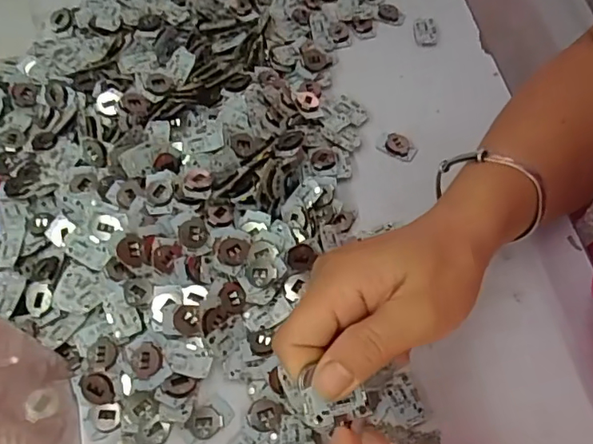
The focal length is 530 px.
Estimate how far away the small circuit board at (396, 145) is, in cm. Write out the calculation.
Endpoints: (380, 138), (415, 155)
Real size ≈ 3.0 cm
Apparent size = √((415 − 380)² + (155 − 138)²) = 39 px
Distance from the camera = focal length × real size / apparent size = 530 × 3.0 / 39 = 40.8 cm
